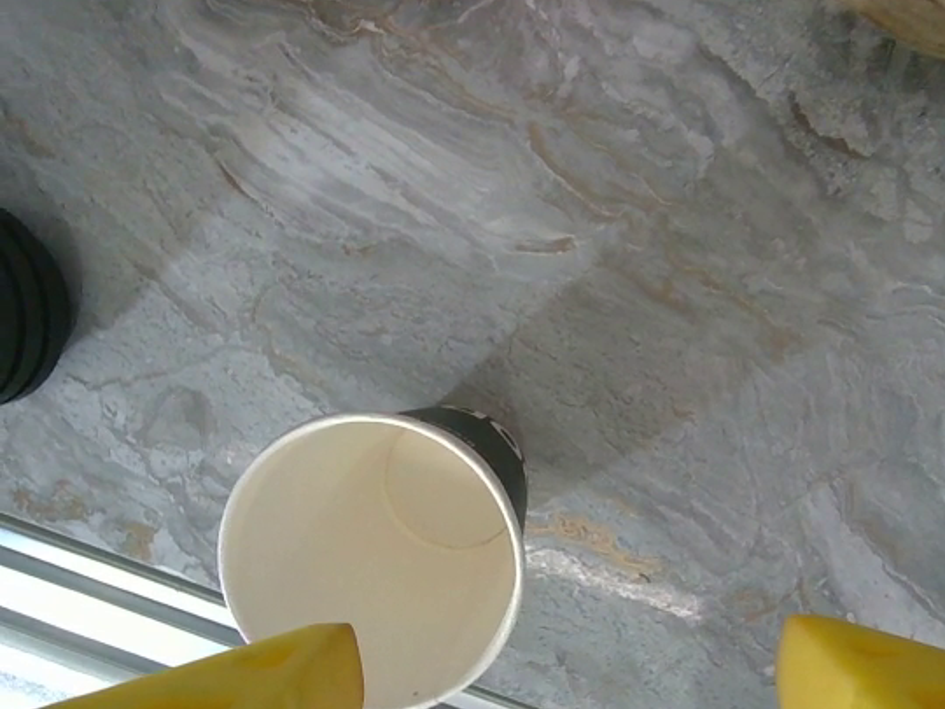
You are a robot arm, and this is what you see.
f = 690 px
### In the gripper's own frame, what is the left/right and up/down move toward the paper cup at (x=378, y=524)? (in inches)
Left by 3 inches; down by 4 inches

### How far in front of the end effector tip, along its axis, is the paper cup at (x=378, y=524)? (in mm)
Around 165 millimeters

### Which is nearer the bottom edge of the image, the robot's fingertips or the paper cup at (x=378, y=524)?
The robot's fingertips

